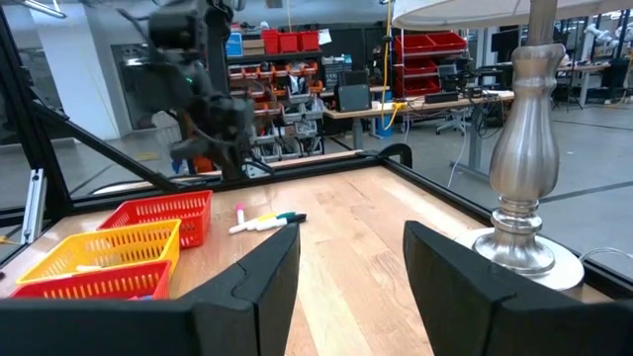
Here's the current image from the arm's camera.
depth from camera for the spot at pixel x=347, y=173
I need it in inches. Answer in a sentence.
The range from the camera to the spot at pixel x=347, y=173 is 29 in.
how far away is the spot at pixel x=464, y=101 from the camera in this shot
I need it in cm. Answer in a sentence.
The spot at pixel x=464, y=101 has a depth from the camera of 251 cm.
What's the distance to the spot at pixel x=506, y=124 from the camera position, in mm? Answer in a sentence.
Along the camera's viewing axis, the spot at pixel x=506, y=124 is 303 mm out.
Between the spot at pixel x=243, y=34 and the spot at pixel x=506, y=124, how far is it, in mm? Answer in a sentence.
The actual distance between the spot at pixel x=506, y=124 and the spot at pixel x=243, y=34 is close to 2154 mm.
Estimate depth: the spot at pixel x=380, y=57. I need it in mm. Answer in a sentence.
The estimated depth of the spot at pixel x=380, y=57 from the camera is 4531 mm.
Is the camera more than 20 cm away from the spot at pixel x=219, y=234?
Yes.
